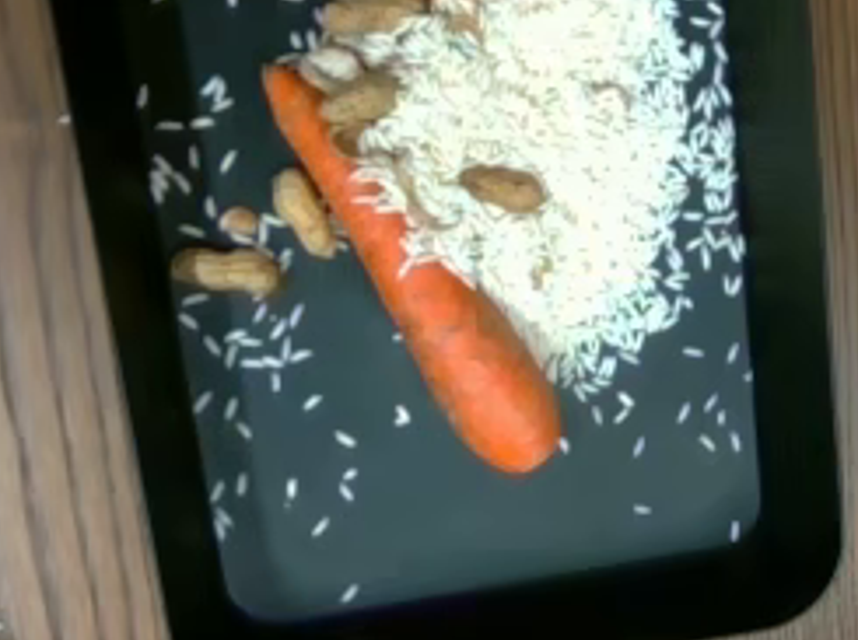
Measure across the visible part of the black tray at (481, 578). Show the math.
Physical size ≈ 20.8 cm
Edges: (91, 217), (814, 163)
Apparent size = √((814 - 91)² + (217 - 163)²) = 725 px
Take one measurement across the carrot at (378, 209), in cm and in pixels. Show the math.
Physical size ≈ 12.7 cm
Edges: (291, 70), (538, 464)
Apparent size = √((538 - 291)² + (464 - 70)²) = 465 px
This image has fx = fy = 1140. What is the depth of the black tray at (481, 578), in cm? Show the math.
Depth = focal length · physical size / apparent size = 1140 · 20.8 / 725 = 32.7 cm
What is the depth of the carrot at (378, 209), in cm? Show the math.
Depth = focal length · physical size / apparent size = 1140 · 12.7 / 465 = 31.1 cm
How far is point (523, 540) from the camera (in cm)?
34.8
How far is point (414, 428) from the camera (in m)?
0.336
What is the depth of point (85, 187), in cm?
30.6
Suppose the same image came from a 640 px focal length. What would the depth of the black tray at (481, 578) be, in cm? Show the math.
Depth = focal length · physical size / apparent size = 640 · 20.8 / 725 = 18.4 cm
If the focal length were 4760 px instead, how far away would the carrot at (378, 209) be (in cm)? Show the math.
Depth = focal length · physical size / apparent size = 4760 · 12.7 / 465 = 130.0 cm
